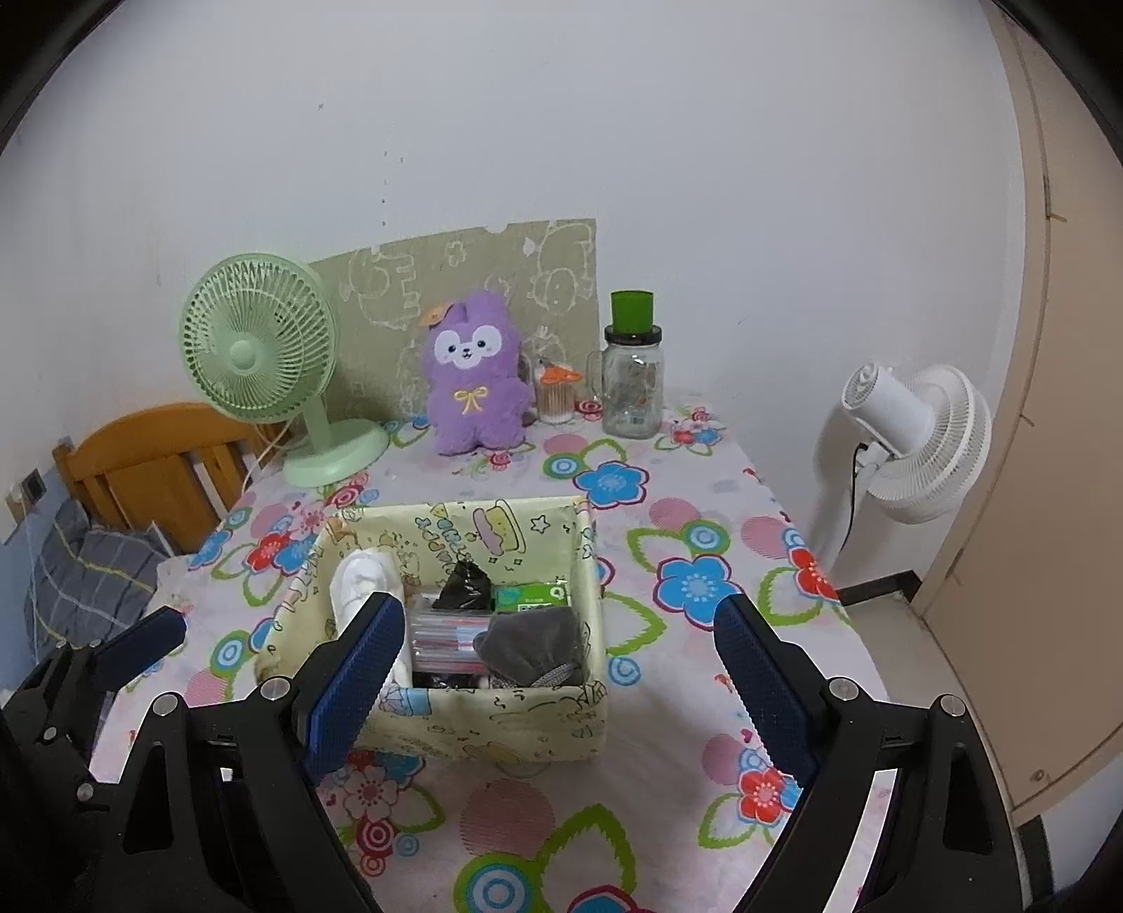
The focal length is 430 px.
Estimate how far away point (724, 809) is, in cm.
18.7
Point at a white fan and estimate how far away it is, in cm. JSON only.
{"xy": [918, 414], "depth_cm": 49.6}
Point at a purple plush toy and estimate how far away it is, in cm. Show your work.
Position in the image: (469, 356)
Edges: (427, 377), (517, 367)
Size in pixels = sqrt((517 - 427)^2 + (377 - 367)^2) = 91 px
Actual size ≈ 11.9 cm
Distance from the camera = focal length * actual size / size in pixels = 430 * 11.9 / 91 = 56.2 cm
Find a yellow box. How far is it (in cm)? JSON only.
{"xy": [520, 540], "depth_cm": 30.6}
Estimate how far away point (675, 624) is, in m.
0.312
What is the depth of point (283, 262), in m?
0.345
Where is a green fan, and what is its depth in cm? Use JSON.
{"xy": [259, 334], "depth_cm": 36.3}
